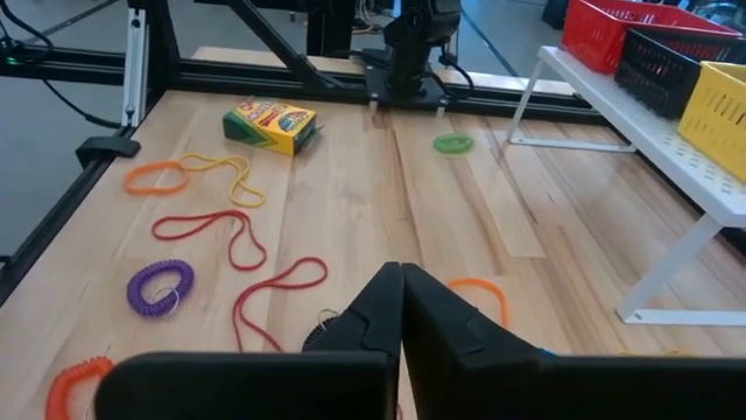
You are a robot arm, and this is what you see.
### Because of the red basket at (599, 18), which side of the frame is the safe lane, left or right? Format: JSON
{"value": "left"}

### If a marble started at the yellow basket at (713, 120) and rolled straight toward the left edge of the photo, would it cross the photo's centre line? Format: JSON
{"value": "yes"}

